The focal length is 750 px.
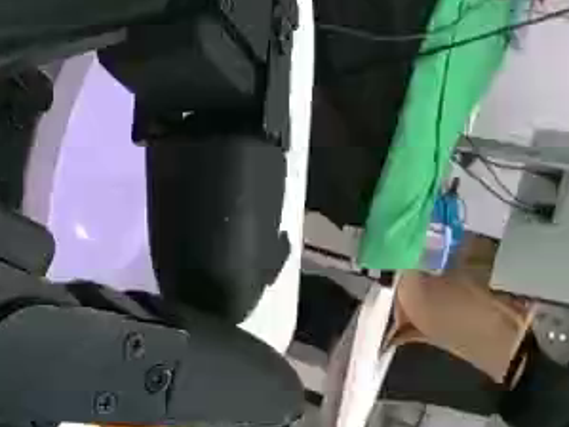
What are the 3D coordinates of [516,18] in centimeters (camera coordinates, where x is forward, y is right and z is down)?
(159.0, 46.6, -39.8)

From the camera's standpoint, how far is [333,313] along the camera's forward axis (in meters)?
1.957

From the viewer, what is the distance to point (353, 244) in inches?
41.49

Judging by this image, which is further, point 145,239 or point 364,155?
point 364,155

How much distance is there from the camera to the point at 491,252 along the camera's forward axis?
1531 mm

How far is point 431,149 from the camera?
37.11 inches

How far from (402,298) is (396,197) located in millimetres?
483

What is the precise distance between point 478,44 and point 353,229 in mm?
338

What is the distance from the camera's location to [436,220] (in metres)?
1.385

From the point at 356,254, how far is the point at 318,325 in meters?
0.910

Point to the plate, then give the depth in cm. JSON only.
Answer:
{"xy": [82, 172], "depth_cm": 35.6}

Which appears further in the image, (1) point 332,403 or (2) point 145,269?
(1) point 332,403

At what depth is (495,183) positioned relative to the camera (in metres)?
1.685

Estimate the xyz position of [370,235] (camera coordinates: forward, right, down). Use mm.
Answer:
(1012, 110, 29)

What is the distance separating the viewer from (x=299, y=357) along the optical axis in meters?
1.339

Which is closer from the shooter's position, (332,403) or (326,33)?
(326,33)

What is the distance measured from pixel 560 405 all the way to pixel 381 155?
4.624ft

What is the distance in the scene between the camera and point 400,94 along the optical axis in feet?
2.935
